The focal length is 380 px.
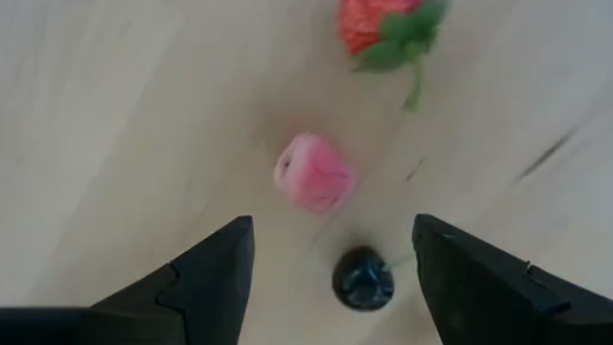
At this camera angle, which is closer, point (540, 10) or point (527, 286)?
point (527, 286)

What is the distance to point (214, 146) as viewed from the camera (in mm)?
158

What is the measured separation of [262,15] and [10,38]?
10.1 cm

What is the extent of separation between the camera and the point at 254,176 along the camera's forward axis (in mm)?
162

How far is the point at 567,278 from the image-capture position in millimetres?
178

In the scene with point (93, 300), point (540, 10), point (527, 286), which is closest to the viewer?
point (527, 286)

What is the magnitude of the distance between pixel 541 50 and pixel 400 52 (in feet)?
0.205

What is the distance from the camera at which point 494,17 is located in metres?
0.145

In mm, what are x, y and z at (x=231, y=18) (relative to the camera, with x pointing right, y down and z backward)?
(-29, -59, -143)

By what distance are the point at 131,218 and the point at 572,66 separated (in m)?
0.193

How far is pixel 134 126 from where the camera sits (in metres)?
0.154

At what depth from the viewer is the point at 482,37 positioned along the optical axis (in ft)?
0.484

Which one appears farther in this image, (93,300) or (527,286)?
(93,300)

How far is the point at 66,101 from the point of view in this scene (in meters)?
0.151

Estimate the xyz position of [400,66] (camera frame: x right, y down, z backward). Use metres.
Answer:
(0.037, -0.042, -0.150)

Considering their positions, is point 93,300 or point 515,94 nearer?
point 515,94

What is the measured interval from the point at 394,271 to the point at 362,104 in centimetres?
7.6

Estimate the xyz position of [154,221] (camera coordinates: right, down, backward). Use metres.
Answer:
(-0.068, 0.022, -0.167)

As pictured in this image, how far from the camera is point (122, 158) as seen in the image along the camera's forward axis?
158mm

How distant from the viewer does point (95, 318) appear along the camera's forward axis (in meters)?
0.034

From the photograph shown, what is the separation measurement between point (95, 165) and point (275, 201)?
7.9 cm

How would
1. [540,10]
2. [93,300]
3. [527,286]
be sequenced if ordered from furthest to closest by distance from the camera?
1. [93,300]
2. [540,10]
3. [527,286]
